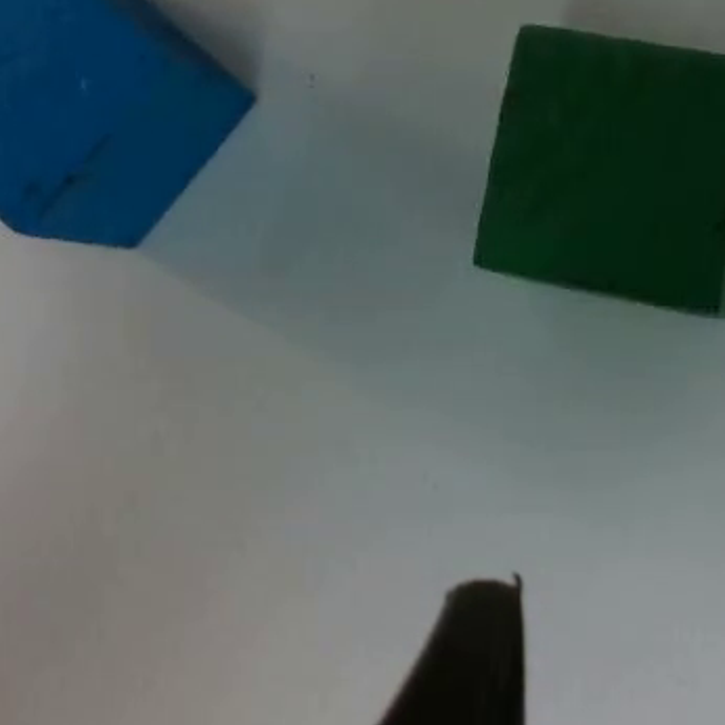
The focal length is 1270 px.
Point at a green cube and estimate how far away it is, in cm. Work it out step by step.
Pixel: (629, 141)
Endpoints: (599, 291), (648, 44)
Size in the image = sqrt((648 - 599)**2 + (291 - 44)**2) = 252 px
Physical size ~ 4.8 cm
Distance from the camera = focal length * physical size / size in the image = 1270 * 4.8 / 252 = 24.2 cm
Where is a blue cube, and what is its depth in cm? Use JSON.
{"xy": [70, 105], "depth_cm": 27.0}
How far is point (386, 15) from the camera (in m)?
0.305
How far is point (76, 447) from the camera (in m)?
0.317
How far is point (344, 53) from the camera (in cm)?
30.7
